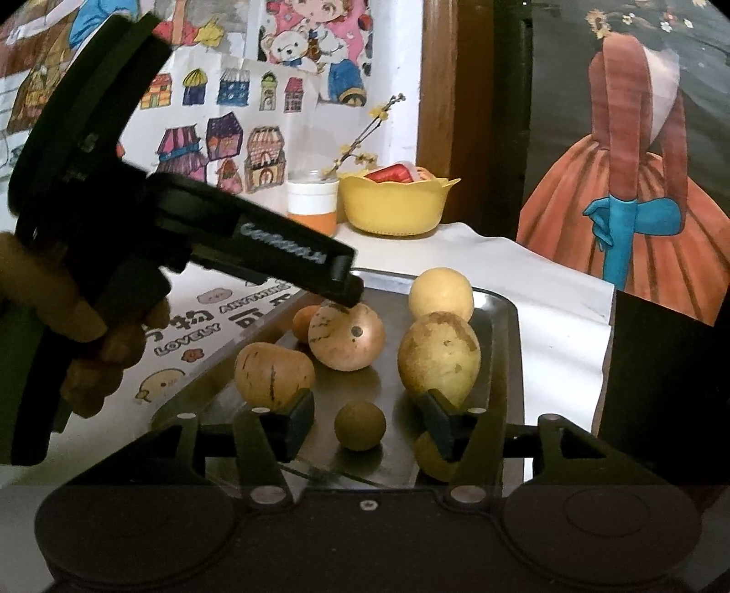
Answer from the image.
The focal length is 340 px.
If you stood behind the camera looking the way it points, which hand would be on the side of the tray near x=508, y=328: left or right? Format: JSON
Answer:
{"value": "right"}
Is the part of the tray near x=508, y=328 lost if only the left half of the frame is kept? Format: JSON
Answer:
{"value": "yes"}
